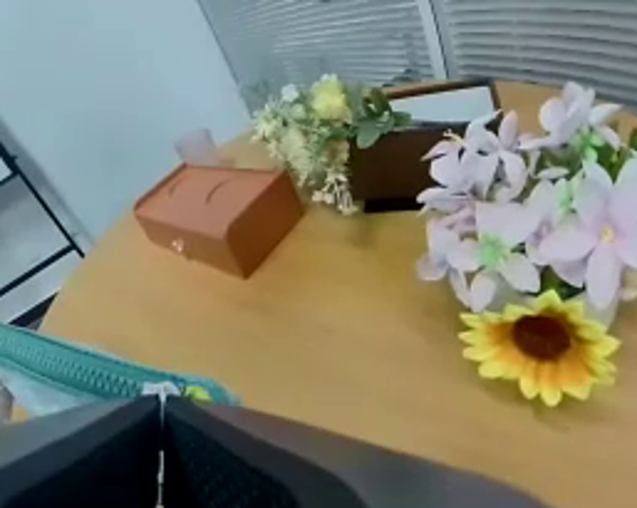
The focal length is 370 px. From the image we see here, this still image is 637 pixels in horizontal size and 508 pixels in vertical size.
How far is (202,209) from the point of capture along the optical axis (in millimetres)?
522

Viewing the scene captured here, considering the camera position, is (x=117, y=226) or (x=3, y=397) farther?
(x=3, y=397)

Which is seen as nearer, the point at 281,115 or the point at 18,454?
the point at 18,454

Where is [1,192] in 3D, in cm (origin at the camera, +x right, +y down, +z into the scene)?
(-147.7, -28.4, 132.8)

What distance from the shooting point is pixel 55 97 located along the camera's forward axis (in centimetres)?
134.9

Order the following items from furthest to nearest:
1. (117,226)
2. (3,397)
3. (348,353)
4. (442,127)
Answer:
(3,397)
(117,226)
(442,127)
(348,353)

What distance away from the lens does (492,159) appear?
0.885 feet

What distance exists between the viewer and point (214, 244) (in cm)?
48.0

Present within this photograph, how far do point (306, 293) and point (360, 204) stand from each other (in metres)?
0.17

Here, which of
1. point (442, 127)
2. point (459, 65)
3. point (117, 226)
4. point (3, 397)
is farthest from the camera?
point (3, 397)

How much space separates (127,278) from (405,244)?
1.406ft

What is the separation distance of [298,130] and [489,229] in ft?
0.87

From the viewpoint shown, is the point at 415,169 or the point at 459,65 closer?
the point at 415,169

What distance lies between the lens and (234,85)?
5.804ft

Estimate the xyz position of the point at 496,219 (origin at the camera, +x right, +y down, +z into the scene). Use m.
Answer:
(0.119, -0.021, 0.259)

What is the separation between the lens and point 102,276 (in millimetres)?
590

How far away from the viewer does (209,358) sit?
41.3 centimetres

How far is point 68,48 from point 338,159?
5.281 ft

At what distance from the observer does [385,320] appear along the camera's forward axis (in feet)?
1.32

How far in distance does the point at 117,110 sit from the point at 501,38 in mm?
1584

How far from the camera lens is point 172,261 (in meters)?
0.57

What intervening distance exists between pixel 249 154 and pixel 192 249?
1.045 ft

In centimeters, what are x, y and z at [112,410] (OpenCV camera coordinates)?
(-5.4, 4.6, 9.1)
